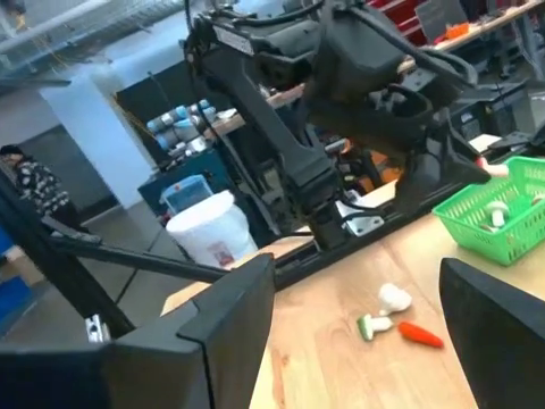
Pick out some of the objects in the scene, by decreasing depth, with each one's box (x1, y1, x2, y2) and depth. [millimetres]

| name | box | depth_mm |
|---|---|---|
| white plastic bucket | [166, 191, 258, 267] | 2248 |
| white toy mushroom | [486, 201, 509, 228] | 484 |
| white toy mushroom | [378, 283, 412, 316] | 420 |
| white toy mushroom | [357, 314, 393, 342] | 408 |
| orange toy carrot | [397, 322, 444, 349] | 381 |

